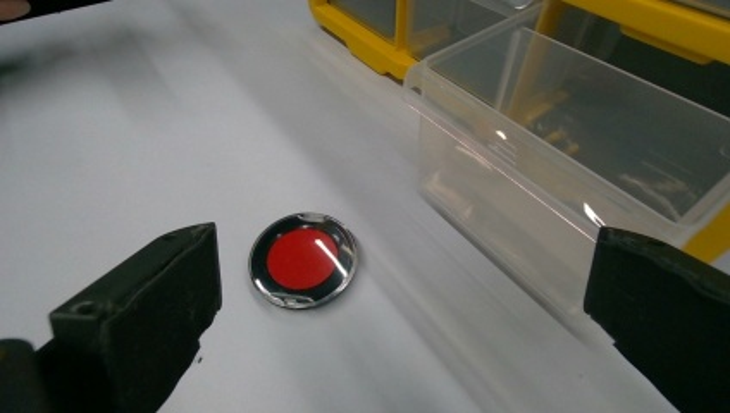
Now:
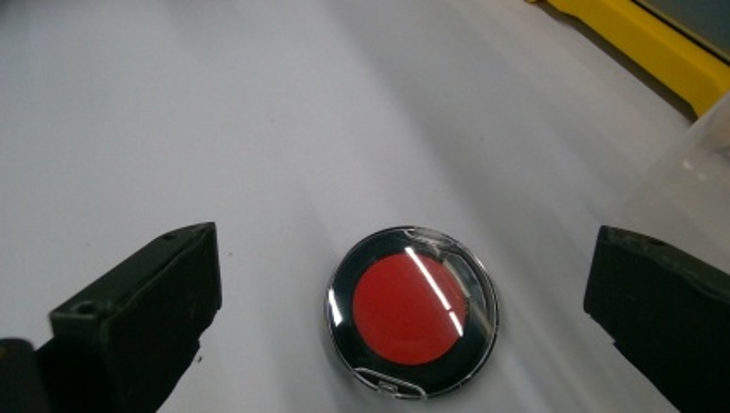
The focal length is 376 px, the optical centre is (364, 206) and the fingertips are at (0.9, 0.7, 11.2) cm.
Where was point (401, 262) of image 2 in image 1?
[297, 234]
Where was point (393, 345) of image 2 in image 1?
[294, 279]
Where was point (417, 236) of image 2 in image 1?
[306, 218]
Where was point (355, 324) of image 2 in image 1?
[269, 274]
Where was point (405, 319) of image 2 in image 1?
[300, 265]
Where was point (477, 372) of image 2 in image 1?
[347, 287]
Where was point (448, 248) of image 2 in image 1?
[326, 222]
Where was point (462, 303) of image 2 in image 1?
[336, 251]
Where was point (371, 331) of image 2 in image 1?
[279, 275]
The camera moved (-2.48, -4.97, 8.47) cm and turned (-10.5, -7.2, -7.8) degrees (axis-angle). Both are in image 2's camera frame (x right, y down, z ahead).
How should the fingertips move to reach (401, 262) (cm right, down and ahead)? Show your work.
Match in image 1: (297, 234)
Lens distortion: small
With the camera's turn undone = (297, 234) rotated by (10.5, 7.2, 7.8) degrees = (346, 159)
Shift in y = 159 − 262 = -103 px
Pixels from centre = 159 − 206 = -47 px
Depth = (focal length × move down − pixels from centre × move ahead) ÷ shift = (376 × (-4.97) − (-47) × 8.47) ÷ (-103) = (-1868.72 − (-398.09)) ÷ (-103) = -1470.63 ÷ (-103) = 14.3 cm
Right of the camera = (x − centre x) × depth ÷ focal length = (401 − 364) × 14.3 ÷ 376 = 1.4 cm
Down from the camera = (y − centre y) × depth ÷ focal length = (262 − 206) × 14.3 ÷ 376 = 2.1 cm
Offset = (right, down, depth) − fingertips = (1.4, 2.1, 14.3) − (0.9, 0.7, 11.2) = (0.5, 1.4, 3.1) cm
Would the fingertips close on that exact spot? no
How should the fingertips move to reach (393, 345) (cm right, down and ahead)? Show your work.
Match in image 1: (294, 279)
Lens distortion: small
With the camera's turn undone = (294, 279) rotated by (10.5, 7.2, 7.8) degrees = (338, 202)
Shift in y = 202 − 345 = -143 px
Pixels from centre = 202 − 206 = -4 px
Depth = (focal length × move down − pixels from centre × move ahead) ÷ shift = (376 × (-4.97) − (-4) × 8.47) ÷ (-143) = (-1868.72 − (-33.88)) ÷ (-143) = -1834.84 ÷ (-143) = 12.8 cm
Right of the camera = (x − centre x) × depth ÷ focal length = (393 − 364) × 12.8 ÷ 376 = 1.0 cm
Down from the camera = (y − centre y) × depth ÷ focal length = (345 − 206) × 12.8 ÷ 376 = 4.7 cm
Offset = (right, down, depth) − fingertips = (1.0, 4.7, 12.8) − (0.9, 0.7, 11.2) = (0.1, 4.0, 1.6) cm
Would the fingertips close on that exact spot? no
